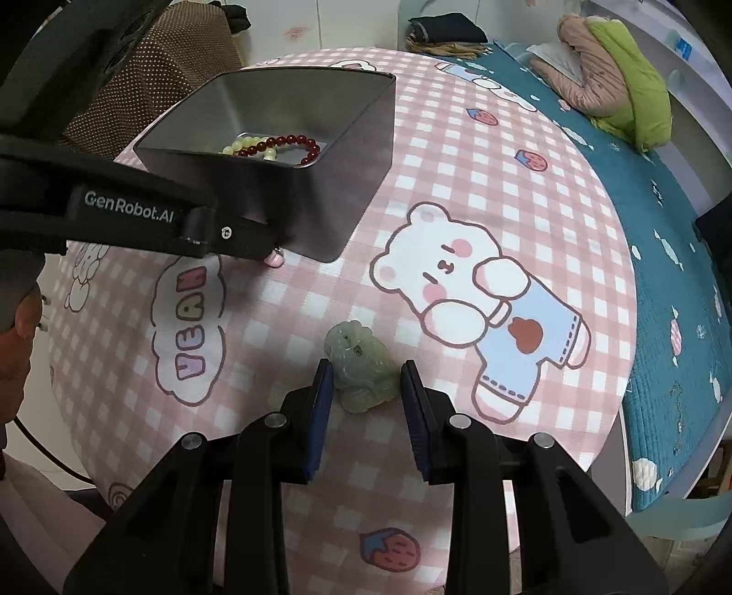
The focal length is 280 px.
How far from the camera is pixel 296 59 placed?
0.913ft

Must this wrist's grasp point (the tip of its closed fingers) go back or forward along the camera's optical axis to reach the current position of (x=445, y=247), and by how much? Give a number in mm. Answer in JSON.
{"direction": "forward", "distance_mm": 23}

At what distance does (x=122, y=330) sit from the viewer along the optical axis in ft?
0.455

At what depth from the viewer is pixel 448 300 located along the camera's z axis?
0.140 m

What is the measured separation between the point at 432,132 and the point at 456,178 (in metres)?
0.056

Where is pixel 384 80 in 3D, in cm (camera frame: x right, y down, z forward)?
(1.1, -12.1, 12.3)

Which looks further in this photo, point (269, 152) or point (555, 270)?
point (269, 152)

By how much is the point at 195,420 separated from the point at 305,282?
9.7 cm

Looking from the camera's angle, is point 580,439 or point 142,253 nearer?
point 580,439

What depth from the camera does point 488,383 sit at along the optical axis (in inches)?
4.86

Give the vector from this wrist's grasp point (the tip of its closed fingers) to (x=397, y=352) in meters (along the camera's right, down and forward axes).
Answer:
(0.014, -0.011, 0.002)

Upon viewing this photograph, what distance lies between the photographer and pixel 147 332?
138 mm

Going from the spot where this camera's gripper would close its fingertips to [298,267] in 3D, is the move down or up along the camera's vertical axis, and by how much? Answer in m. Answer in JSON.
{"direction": "up", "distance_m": 0.053}

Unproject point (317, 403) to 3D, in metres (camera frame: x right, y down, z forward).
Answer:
(-0.016, 0.035, 0.088)

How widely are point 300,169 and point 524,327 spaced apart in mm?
130

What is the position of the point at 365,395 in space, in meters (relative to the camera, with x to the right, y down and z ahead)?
(0.000, 0.043, 0.121)

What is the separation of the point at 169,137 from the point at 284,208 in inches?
4.98

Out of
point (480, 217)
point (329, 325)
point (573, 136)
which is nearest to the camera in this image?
point (329, 325)

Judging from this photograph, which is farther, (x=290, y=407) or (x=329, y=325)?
(x=329, y=325)

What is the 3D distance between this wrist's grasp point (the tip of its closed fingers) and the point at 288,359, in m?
0.039

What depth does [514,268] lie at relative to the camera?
146 mm

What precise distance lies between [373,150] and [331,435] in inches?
5.57

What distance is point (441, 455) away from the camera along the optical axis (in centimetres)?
6.7

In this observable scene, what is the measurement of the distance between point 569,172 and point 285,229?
0.768ft

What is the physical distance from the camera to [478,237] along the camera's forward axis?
155 mm

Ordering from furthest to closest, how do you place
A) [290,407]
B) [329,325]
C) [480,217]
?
1. [480,217]
2. [329,325]
3. [290,407]

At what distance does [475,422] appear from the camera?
0.244 ft
